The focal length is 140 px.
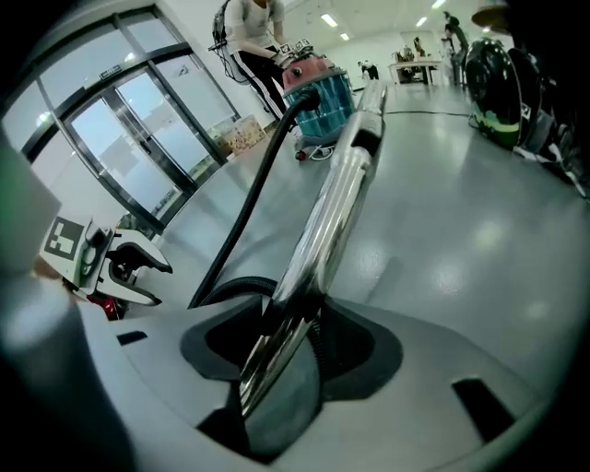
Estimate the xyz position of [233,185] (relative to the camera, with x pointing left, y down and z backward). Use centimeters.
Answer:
(46.9, -37.6, -107.1)

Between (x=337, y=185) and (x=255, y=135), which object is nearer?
(x=337, y=185)

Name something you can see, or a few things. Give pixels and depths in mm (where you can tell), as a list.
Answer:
- person (254, 38)
- chrome wand (341, 176): 95 mm
- blue vacuum cleaner (323, 91)
- dark rounded machine (498, 83)

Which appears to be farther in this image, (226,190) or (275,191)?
(226,190)

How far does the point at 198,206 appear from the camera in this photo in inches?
51.46

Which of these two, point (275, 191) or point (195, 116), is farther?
point (195, 116)

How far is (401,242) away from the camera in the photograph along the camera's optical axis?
24.6 cm

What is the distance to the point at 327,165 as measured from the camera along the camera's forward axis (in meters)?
0.56

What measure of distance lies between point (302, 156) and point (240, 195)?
446mm

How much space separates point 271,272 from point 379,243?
0.884ft

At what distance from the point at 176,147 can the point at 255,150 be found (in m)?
1.39

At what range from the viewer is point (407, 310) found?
17.6 cm

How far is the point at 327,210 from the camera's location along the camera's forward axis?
9.4cm

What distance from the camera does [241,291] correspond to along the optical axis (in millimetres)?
361

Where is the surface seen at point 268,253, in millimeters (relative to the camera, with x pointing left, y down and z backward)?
(66, 64, -407)

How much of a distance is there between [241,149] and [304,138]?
216.4cm

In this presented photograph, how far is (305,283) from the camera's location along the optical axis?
9.3 cm

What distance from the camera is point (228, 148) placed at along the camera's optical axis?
7.791 ft
